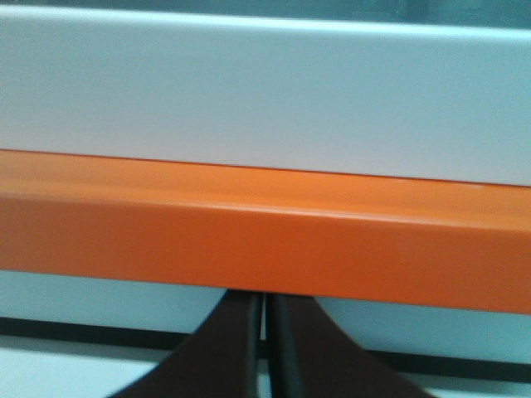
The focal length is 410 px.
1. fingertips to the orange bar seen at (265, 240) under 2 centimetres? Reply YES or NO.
NO
